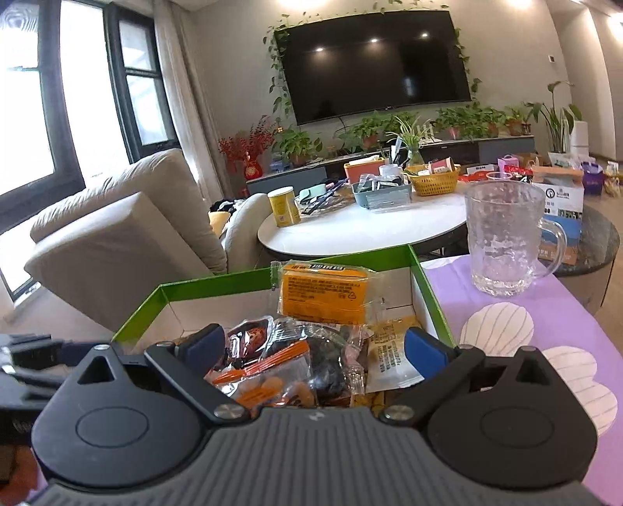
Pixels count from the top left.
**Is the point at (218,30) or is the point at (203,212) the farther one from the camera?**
point at (218,30)

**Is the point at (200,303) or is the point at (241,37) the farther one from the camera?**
point at (241,37)

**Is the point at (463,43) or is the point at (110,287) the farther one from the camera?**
point at (463,43)

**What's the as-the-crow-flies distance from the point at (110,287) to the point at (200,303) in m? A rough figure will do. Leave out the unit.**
0.5

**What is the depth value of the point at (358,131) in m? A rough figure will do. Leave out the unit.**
2.2

